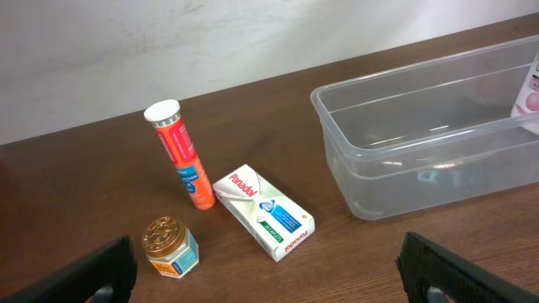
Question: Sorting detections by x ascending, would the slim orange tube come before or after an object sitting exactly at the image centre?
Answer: before

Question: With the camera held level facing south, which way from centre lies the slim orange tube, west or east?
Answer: east

